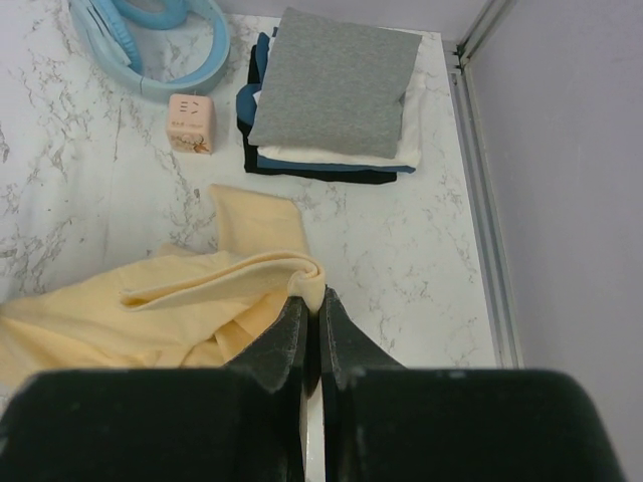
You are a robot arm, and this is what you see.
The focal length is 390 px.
The point at x=358, y=183 has a depth from the camera of 578 millimeters.
Seen from the camera, the point at x=596, y=133 lies at a depth of 465 millimeters.
Looking through the camera, the point at x=569, y=299 is about 507 millimeters away.
The 3D distance between the point at x=627, y=87 and the point at x=552, y=134 comes to 109 millimeters.
The distance from the point at x=569, y=299 to the point at x=642, y=342 is 101 millimeters.
Measured from the camera, the point at x=552, y=134 is 531 millimeters away.
In camera coordinates, the point at x=397, y=183 has a depth of 592 millimeters.
The range from the camera to the point at x=627, y=87 is 426 millimeters.
